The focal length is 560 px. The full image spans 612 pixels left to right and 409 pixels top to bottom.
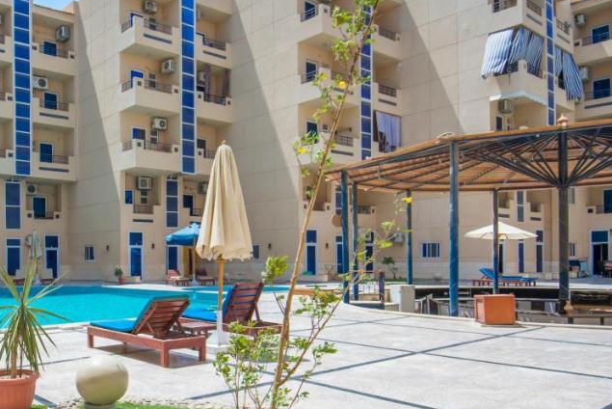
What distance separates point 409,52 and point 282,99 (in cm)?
903

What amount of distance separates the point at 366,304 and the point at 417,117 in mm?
19958

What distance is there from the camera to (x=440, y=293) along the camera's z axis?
17755mm

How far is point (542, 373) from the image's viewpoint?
7696mm

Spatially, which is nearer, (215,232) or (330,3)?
(215,232)

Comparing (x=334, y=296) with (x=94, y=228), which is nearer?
(x=334, y=296)

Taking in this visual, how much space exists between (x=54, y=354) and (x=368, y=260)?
6150mm

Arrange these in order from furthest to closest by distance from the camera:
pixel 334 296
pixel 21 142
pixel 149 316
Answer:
pixel 21 142
pixel 149 316
pixel 334 296

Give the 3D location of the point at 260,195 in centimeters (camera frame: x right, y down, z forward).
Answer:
(-257, -44, 3027)

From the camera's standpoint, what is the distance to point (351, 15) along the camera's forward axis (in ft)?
12.7

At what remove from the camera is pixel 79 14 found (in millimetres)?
30570

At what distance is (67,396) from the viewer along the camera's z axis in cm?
559

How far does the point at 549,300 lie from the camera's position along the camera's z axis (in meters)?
15.8

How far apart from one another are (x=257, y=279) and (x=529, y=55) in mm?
17709

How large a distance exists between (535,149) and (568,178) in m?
1.37

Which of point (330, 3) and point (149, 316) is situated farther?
point (330, 3)

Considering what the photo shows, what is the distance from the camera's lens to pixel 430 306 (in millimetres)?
15456

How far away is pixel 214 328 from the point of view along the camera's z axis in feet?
31.2

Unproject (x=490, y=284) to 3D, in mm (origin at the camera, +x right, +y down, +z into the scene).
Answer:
(6270, 2924, 21699)

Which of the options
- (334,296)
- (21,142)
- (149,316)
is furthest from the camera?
(21,142)

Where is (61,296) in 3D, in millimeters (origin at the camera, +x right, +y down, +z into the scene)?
(-10220, 3813, 21854)

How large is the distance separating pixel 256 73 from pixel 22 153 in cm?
1308

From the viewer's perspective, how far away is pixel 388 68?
35.6 m
